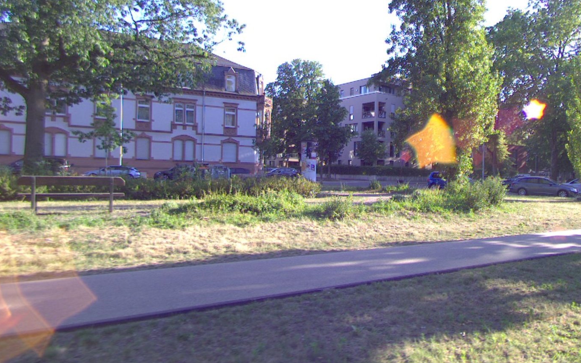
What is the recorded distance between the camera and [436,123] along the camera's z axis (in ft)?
71.1

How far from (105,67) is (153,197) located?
1839 cm

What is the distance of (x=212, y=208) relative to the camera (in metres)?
9.84

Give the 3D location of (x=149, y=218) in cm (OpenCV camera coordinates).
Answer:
(-270, 69, 853)

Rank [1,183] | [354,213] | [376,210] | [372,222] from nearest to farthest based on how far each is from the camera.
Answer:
[372,222] < [354,213] < [376,210] < [1,183]

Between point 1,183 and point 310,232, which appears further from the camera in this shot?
point 1,183

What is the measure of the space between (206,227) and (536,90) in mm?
35811

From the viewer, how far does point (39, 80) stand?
2543cm

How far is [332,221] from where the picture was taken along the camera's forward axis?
9.59 meters

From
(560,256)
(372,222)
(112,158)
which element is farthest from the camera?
(112,158)

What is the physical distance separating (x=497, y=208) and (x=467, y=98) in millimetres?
11053

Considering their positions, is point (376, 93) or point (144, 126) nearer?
point (144, 126)

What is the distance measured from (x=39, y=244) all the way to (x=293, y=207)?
5.34m

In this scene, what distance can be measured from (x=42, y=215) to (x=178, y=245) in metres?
3.69

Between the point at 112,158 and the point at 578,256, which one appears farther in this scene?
the point at 112,158

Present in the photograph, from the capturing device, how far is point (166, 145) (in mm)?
45701

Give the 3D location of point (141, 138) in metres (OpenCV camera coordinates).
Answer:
(-15.13, -4.28, 45.05)

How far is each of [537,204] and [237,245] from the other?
1285 centimetres

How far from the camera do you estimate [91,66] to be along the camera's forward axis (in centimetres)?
2680

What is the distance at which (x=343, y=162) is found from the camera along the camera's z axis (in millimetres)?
62380

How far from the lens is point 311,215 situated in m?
9.73

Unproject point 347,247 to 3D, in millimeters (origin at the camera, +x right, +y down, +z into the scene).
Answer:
(1033, 1138, 7509)

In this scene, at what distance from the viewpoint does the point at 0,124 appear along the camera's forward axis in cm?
4065
